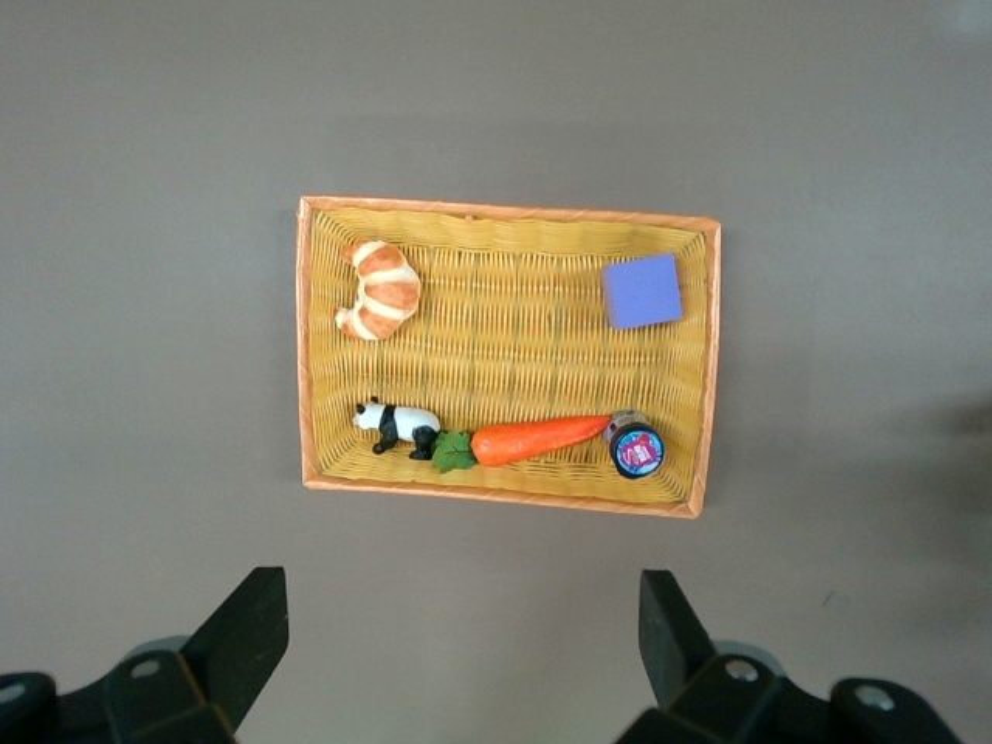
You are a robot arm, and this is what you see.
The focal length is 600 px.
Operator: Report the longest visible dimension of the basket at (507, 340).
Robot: Approx. 15.7 in.
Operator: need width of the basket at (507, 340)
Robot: Approx. 11.1 in.
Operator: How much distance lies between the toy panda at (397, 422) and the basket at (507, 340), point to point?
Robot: Approx. 5.6 in.
